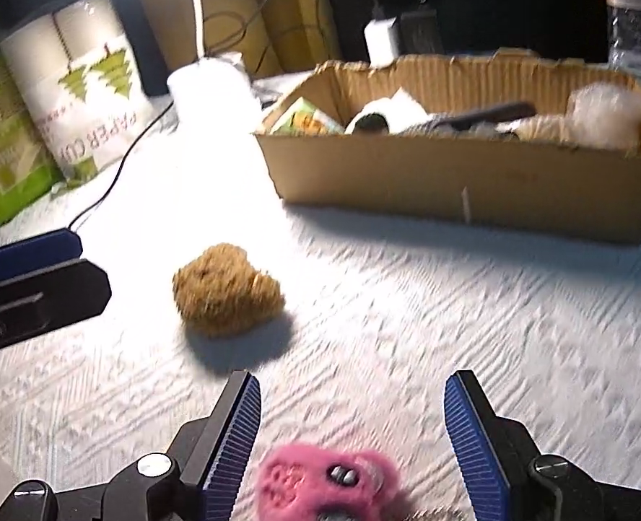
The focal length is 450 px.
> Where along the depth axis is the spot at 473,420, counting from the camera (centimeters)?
9.4 cm from the camera.
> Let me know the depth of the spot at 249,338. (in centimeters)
The spot at 249,338 sits about 24.4 cm away.
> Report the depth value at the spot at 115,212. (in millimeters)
It's about 404 mm away.
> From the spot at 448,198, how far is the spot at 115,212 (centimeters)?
It comes to 31.6 cm.
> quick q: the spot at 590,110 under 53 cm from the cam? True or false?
True.
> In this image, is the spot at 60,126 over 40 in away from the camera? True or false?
False.
